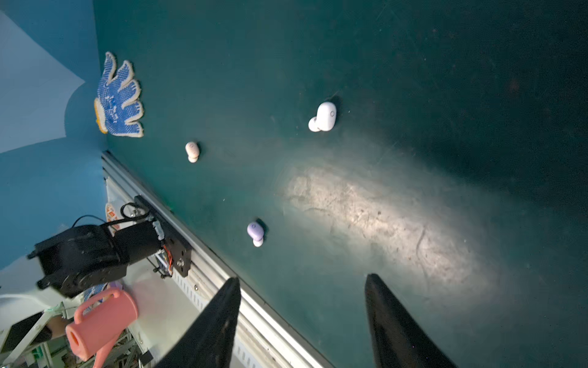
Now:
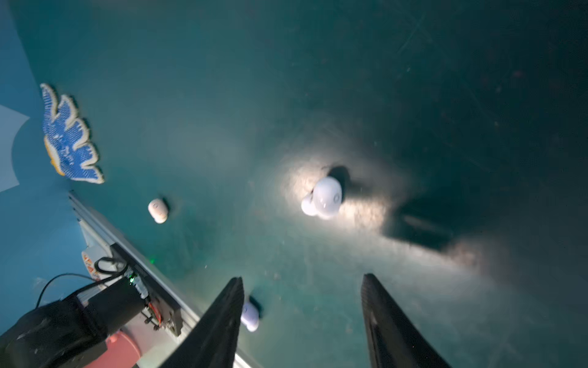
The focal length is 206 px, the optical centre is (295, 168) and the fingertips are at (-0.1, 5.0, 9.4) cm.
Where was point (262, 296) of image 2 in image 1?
[267, 217]
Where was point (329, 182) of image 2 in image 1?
[328, 103]
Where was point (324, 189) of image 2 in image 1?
[325, 109]
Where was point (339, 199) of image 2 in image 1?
[334, 115]
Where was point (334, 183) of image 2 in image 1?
[331, 104]
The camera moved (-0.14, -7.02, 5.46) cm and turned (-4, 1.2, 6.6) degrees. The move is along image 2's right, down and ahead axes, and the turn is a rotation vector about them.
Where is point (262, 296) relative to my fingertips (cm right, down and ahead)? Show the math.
Same point in image 1: (267, 217)
Lens distortion: small
Corrected for the turn = (267, 217) rotated by (4, -1.2, -6.6) degrees = (268, 205)
Parallax in y = 205 − 296 = -91 px
Pixels from centre = 205 − 168 = 37 px
Depth = (focal length × move down − pixels from centre × move ahead) / parallax = (206 × (-7.02) − 37 × 5.46) / (-91) = (-1446.12 − 202.02) / (-91) = -1648.14 / (-91) = 18.1 cm
Right of the camera ≈ -2.9 cm
Down from the camera ≈ 10.5 cm
From the fingertips = (right, down, depth) − fingertips = (-2.9, 10.5, 18.1) − (-0.1, 5.0, 9.4) = (-2.8, 5.5, 8.7) cm
Would closing now pinch that exact spot? no
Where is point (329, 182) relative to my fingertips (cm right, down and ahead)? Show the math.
Same point in image 1: (328, 103)
Lens distortion: small
Corrected for the turn = (328, 103) rotated by (4, -1.2, -6.6) degrees = (316, 84)
Parallax in y = 84 − 182 = -98 px
Pixels from centre = 84 − 168 = -84 px
Depth = (focal length × move down − pixels from centre × move ahead) / parallax = (206 × (-7.02) − (-84) × 5.46) / (-98) = (-1446.12 − (-458.64)) / (-98) = -987.48 / (-98) = 10.1 cm
Right of the camera = (x − centre x) × depth / focal length = (329 − 295) × 10.1 / 206 = 1.7 cm
Down from the camera = (y − centre y) × depth / focal length = (182 − 168) × 10.1 / 206 = 0.7 cm
From the fingertips = (right, down, depth) − fingertips = (1.7, 0.7, 10.1) − (-0.1, 5.0, 9.4) = (1.8, -4.3, 0.7) cm
Would closing now pinch that exact spot? no
